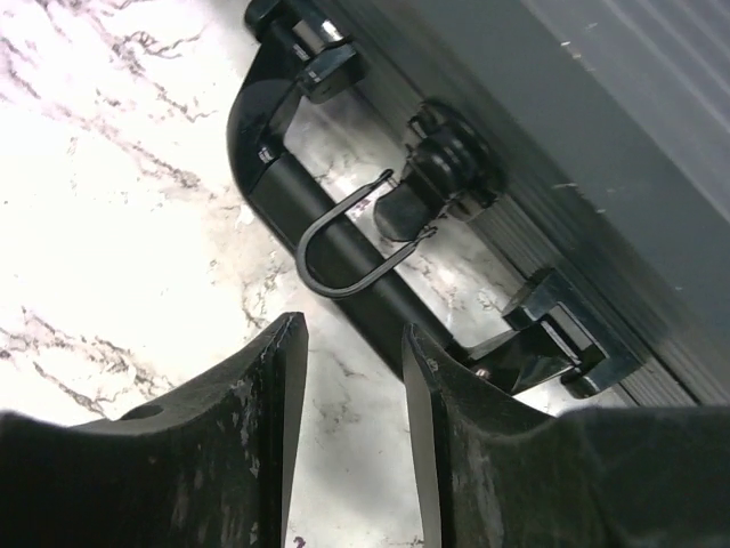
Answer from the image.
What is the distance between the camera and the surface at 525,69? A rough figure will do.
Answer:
9 cm
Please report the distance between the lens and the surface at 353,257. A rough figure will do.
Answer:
15 cm
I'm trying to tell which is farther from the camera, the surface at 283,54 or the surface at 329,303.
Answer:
The surface at 329,303
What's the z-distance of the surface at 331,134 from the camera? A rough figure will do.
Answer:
18 cm
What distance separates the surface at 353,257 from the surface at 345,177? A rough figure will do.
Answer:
4 cm
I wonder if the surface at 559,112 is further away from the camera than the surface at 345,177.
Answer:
Nope
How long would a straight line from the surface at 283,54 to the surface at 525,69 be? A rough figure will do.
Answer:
8 cm
